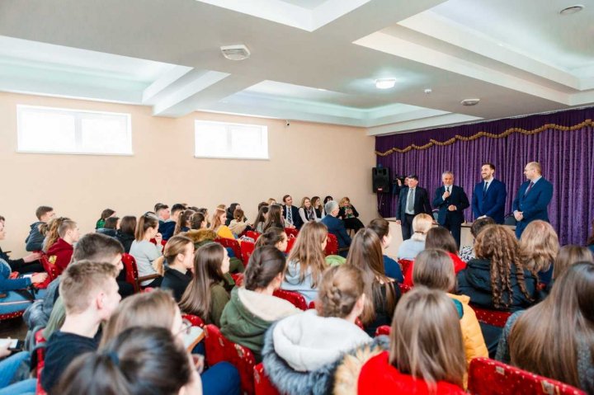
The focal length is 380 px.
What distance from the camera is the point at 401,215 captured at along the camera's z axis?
273 inches

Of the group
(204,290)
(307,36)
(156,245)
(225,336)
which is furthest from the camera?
(156,245)

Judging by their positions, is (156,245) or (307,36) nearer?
(307,36)

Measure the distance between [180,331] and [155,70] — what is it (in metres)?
5.31

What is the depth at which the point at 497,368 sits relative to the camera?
1216mm

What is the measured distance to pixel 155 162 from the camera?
22.7 ft

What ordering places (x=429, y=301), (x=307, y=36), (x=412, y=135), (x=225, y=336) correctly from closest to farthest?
(x=429, y=301), (x=225, y=336), (x=307, y=36), (x=412, y=135)

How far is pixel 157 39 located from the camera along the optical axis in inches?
128

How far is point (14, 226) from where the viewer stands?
223 inches

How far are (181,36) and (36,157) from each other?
4.13 meters

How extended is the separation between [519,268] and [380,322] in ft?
2.89

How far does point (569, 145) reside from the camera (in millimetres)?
6805

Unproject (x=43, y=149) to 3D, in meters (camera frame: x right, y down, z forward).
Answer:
(-3.99, -0.75, 5.96)

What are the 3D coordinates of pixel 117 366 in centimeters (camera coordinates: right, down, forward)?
(-37, 35, 78)

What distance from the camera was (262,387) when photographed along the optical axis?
57.4 inches

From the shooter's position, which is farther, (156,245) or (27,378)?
(156,245)

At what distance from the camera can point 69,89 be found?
18.8ft

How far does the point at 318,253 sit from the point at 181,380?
1907mm

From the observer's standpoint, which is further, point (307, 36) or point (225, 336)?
point (307, 36)

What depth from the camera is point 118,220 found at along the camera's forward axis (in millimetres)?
4910

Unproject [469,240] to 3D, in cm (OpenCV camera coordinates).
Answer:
(271, 68, 599)

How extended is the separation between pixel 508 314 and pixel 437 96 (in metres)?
4.22

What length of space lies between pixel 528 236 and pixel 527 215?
8.16ft
